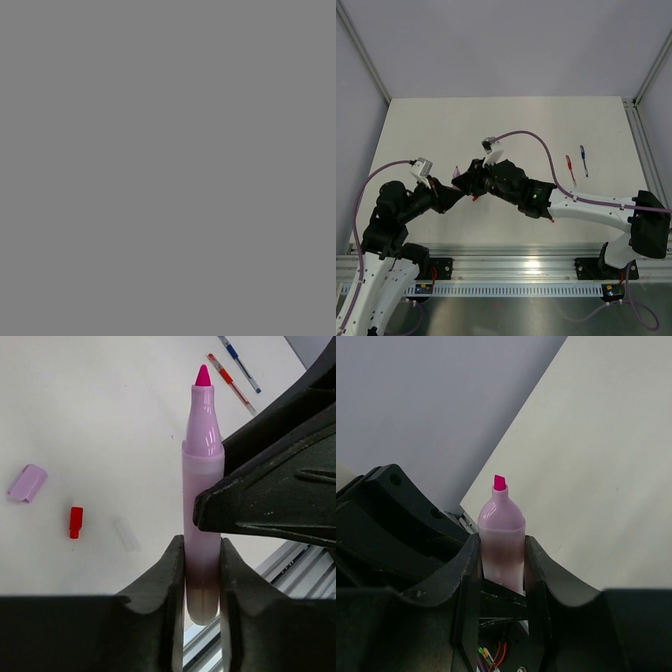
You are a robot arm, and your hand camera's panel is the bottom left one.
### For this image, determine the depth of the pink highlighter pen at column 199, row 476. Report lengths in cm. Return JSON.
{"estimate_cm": 10}

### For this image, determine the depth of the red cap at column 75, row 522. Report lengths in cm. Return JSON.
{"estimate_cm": 32}

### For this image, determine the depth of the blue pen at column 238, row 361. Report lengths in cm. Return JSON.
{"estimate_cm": 60}

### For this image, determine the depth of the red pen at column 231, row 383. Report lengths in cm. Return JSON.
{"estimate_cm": 56}

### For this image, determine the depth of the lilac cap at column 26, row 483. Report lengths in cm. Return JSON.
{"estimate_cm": 31}

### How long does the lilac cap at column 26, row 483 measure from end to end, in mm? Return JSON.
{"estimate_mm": 44}

